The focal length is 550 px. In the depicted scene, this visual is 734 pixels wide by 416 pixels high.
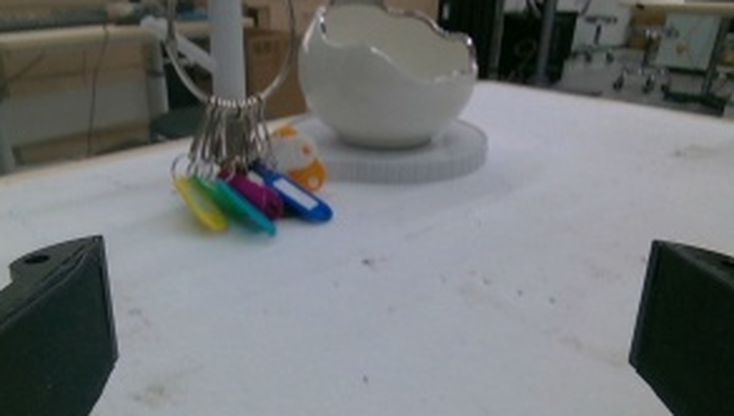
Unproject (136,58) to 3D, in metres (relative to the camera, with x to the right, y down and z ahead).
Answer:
(-0.892, -0.576, 2.050)

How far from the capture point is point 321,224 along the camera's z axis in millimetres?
323

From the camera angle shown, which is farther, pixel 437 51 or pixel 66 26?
pixel 66 26

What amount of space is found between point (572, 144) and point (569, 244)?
0.712ft

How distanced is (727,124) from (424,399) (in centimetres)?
54.9

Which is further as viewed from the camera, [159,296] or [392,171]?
[392,171]

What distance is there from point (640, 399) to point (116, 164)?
375 mm

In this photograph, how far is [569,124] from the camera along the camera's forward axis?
0.573m

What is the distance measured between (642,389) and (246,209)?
21.2 cm

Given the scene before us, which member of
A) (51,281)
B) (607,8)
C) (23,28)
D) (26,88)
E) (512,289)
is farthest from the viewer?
(607,8)

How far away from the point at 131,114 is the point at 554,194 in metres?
2.026

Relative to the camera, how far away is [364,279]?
10.45 inches

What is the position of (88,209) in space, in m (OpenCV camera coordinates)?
(-0.175, 0.001, 0.328)

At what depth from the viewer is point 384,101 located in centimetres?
38.1

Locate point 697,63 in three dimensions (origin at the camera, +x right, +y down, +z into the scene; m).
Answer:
(1.609, -0.702, 2.833)

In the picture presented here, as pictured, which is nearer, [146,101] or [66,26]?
[66,26]

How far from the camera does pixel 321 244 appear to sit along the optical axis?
0.298 metres

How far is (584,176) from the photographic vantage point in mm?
422

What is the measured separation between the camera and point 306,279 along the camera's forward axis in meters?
0.263

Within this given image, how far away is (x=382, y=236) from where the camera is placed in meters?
0.310

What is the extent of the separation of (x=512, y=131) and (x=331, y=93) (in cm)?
22.3

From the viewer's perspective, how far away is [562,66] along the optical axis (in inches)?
143.15

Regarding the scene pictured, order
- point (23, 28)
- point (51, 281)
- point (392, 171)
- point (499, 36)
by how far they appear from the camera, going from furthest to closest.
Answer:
1. point (499, 36)
2. point (23, 28)
3. point (392, 171)
4. point (51, 281)
